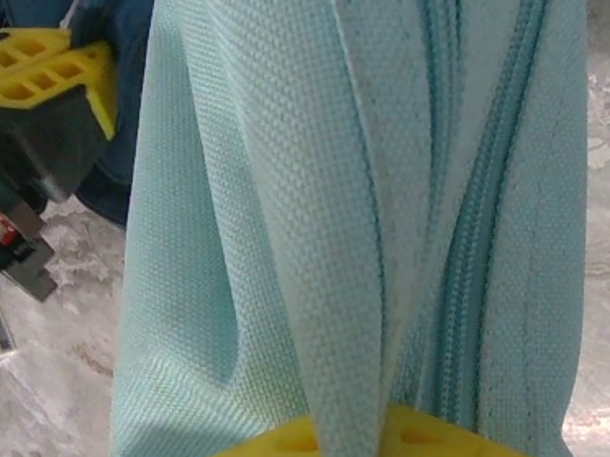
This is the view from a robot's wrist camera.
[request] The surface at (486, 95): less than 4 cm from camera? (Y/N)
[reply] N
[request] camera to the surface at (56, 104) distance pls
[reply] The surface at (56, 104) sits about 24.8 cm away.
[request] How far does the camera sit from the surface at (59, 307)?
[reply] The surface at (59, 307) sits about 57.2 cm away.
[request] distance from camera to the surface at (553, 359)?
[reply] Roughly 10.2 cm.
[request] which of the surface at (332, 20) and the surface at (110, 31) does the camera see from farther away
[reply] The surface at (110, 31) is more distant.
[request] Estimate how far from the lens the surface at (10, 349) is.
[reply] It's roughly 65.5 cm from the lens.
